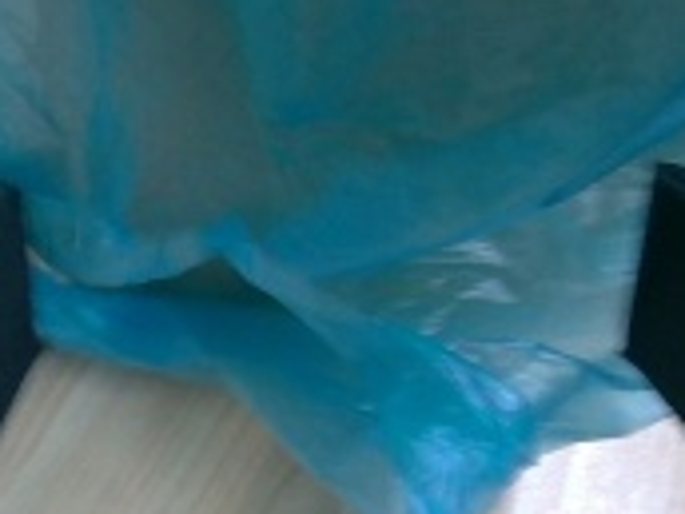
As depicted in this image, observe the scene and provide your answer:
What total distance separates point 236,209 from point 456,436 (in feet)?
0.189

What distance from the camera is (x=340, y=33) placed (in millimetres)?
79

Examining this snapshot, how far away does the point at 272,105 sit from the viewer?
8.6 cm

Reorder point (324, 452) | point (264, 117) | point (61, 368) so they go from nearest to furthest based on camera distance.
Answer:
point (264, 117) < point (324, 452) < point (61, 368)

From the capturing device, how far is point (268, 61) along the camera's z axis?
3.19 inches

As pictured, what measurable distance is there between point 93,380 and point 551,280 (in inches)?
3.52

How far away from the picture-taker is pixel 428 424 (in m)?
0.133

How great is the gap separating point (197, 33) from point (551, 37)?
3.4 cm

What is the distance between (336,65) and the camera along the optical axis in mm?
82

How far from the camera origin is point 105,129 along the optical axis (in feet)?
0.286

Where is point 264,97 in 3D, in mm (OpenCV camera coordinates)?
(-8, -16, 85)

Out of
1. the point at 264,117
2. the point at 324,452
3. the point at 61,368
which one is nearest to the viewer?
the point at 264,117

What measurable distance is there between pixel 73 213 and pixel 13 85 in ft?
0.059

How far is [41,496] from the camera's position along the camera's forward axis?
5.85 inches

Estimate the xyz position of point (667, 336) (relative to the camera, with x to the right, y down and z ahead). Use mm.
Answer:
(34, 8, 97)

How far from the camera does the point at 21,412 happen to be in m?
0.156

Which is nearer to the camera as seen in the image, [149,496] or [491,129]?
[491,129]

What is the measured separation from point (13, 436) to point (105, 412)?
0.017 metres

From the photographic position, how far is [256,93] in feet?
0.277

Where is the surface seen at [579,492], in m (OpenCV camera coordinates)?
(0.045, 0.045, 0.173)

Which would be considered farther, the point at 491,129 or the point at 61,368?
the point at 61,368

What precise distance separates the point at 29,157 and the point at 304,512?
0.092 meters
